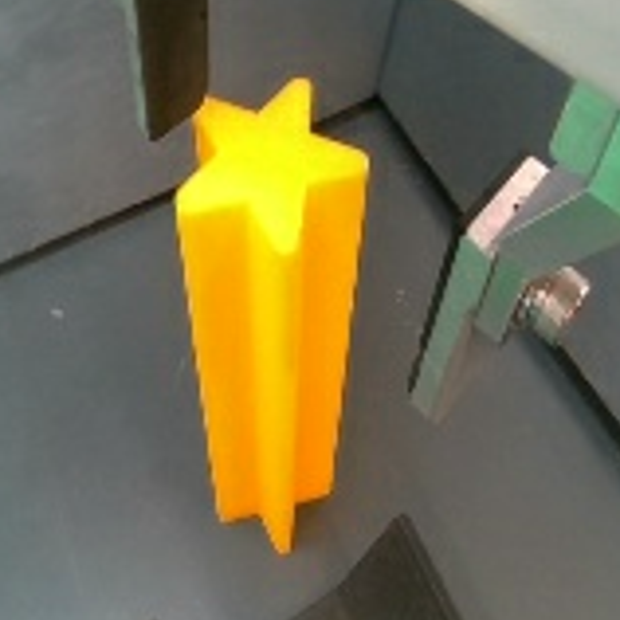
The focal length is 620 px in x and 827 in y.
Q: Say whether point <190, 351> sits closer to the lens than point <362, 178> does. Yes or no?
A: no
Q: i need the depth for point <527, 531>
In cm, please. A rough figure will do. Number only.
A: 28
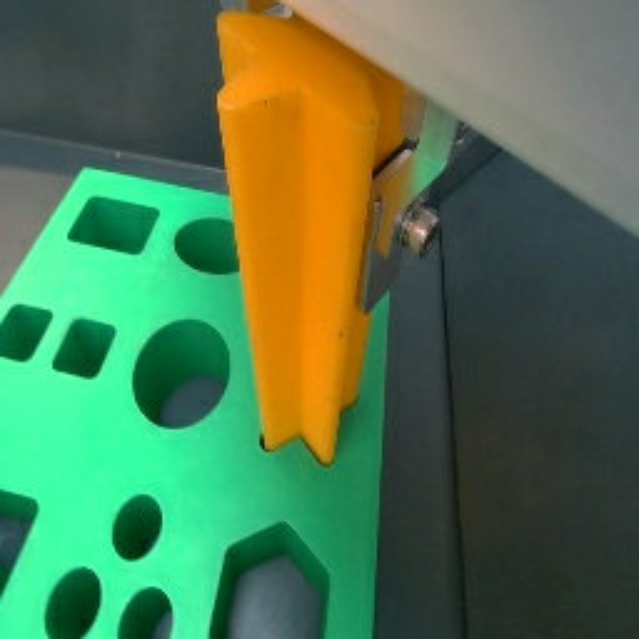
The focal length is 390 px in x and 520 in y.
Q: Say whether point <587, 243> sits closer to the lens than point <580, 555> does. Yes or no?
A: no
Q: i need the depth for point <58, 435>
In cm, please. A rough figure will do. Number only.
A: 19
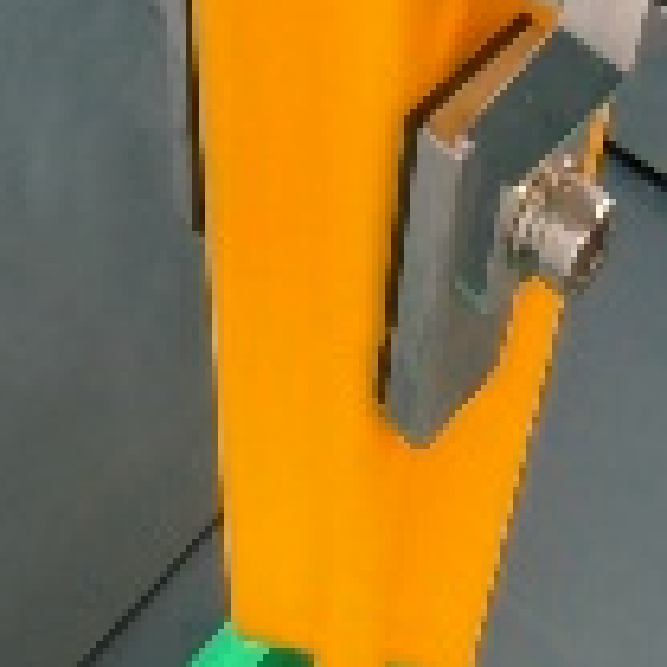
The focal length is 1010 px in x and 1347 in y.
Q: Say whether point <439, 484> sits closer to the lens than point <9, 535> does. Yes or no?
A: yes
Q: i need the depth for point <330, 99>
In cm, please. A rough figure will do. Number only.
A: 12
